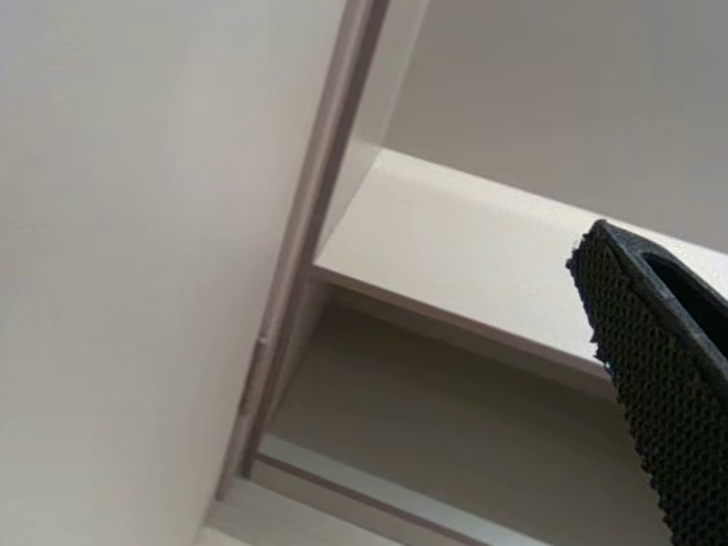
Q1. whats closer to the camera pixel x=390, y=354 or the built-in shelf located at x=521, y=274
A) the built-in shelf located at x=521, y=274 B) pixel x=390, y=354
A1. A

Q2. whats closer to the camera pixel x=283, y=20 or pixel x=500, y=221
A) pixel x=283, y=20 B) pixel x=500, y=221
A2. A

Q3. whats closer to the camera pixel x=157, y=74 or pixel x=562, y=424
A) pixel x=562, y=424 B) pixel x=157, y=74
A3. B

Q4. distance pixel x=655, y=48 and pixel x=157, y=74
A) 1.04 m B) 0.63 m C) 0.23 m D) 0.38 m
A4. A

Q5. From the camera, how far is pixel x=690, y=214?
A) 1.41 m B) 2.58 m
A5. A

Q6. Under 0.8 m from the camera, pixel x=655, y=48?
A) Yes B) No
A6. B

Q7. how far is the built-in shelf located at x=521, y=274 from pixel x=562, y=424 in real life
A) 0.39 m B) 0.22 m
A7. A

